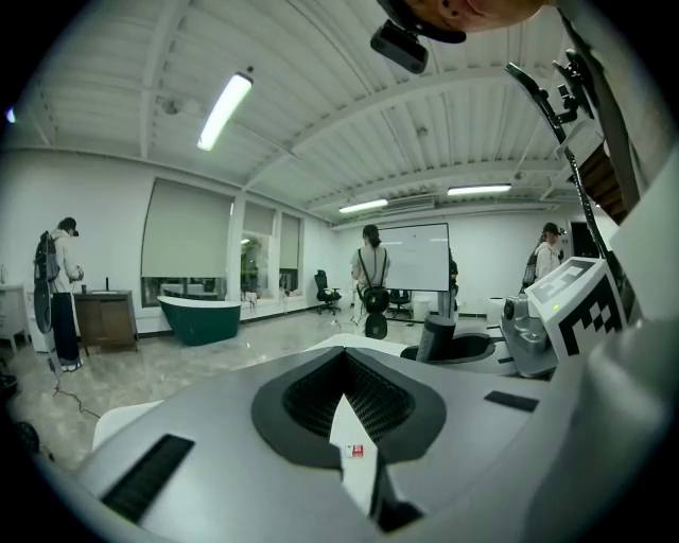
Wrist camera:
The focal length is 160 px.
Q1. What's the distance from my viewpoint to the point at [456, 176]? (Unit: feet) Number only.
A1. 7.0

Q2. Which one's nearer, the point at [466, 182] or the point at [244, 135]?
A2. point at [244, 135]

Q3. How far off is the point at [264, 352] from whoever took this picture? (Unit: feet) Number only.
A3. 6.1

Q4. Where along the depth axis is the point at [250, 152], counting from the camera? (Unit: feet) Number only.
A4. 6.4

